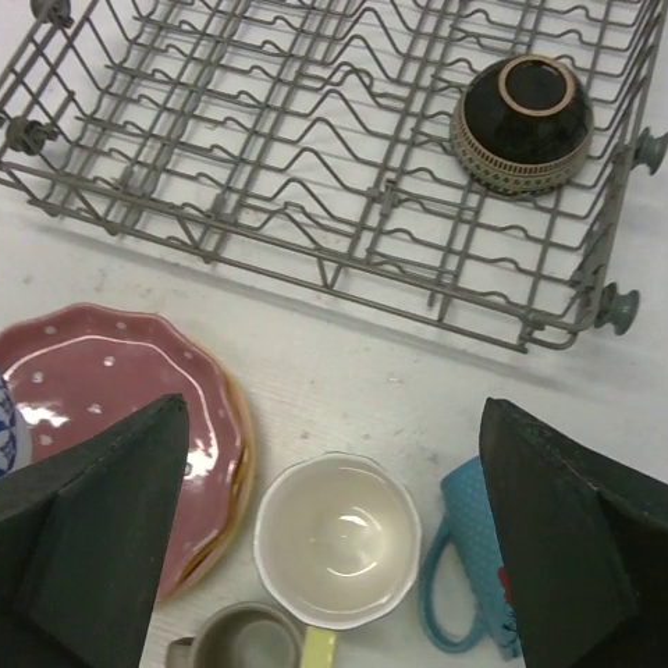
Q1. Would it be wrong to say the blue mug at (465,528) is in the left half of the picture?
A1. yes

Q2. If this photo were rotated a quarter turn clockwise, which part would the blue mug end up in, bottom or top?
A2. bottom

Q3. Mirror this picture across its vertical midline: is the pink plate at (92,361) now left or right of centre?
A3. right

